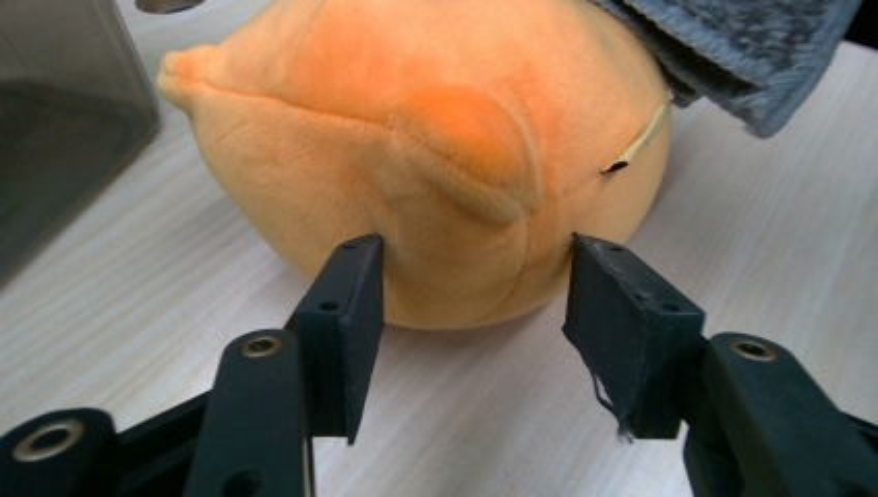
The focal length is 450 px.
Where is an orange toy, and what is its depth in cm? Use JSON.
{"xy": [415, 156], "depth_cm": 10.5}
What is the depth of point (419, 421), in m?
0.142
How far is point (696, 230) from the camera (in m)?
0.191
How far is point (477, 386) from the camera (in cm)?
14.9
